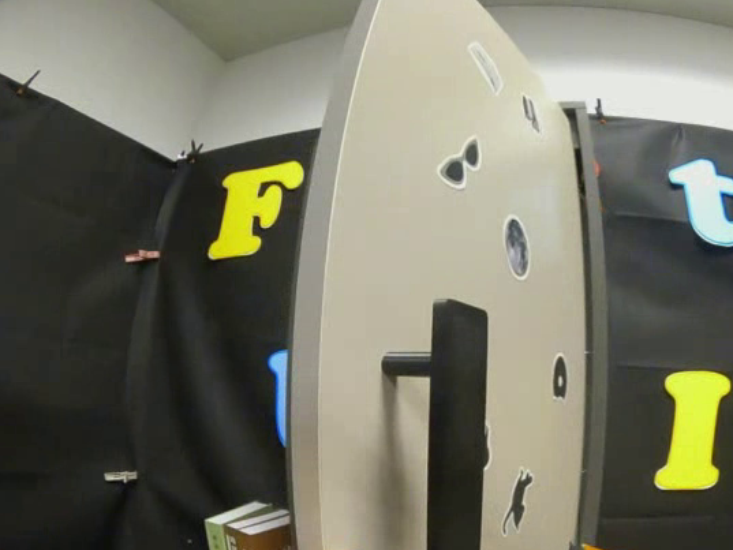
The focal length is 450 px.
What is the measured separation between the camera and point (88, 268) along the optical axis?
100.8cm

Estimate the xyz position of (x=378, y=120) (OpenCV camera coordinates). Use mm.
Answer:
(3, -83, 195)

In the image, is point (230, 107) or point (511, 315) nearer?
point (511, 315)

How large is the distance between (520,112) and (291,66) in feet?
4.414

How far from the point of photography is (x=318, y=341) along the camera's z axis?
0.146 metres

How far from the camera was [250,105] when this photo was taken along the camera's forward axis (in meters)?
1.379

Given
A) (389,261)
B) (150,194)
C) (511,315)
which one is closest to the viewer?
(389,261)

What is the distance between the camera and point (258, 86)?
1.405 meters

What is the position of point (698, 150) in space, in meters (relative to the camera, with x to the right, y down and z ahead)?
(0.756, -0.396, 0.795)

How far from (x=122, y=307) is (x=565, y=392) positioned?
1.140m

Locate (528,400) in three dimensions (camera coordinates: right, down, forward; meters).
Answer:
(0.108, 0.094, 0.265)

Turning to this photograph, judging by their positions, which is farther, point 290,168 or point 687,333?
point 290,168

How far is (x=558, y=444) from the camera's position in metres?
0.295

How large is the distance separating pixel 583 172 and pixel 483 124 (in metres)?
0.221

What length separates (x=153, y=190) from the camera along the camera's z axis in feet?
4.062

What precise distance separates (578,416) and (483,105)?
12.18 inches

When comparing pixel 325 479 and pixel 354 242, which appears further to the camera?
pixel 354 242

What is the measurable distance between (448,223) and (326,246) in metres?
0.087

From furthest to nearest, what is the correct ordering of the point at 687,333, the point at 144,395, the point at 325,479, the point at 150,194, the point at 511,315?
1. the point at 150,194
2. the point at 144,395
3. the point at 687,333
4. the point at 511,315
5. the point at 325,479

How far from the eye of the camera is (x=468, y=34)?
0.999 ft

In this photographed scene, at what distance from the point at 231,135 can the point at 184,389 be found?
0.899 metres

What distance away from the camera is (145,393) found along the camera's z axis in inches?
40.76

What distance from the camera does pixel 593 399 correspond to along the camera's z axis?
34.8cm
